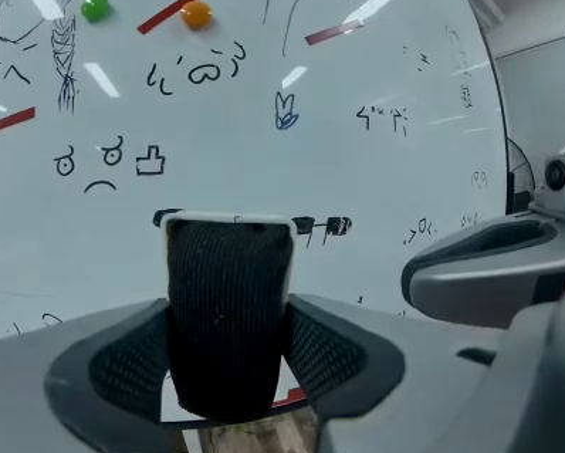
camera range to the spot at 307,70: 19.0cm
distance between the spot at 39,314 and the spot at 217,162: 24.7cm
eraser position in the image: 226,310
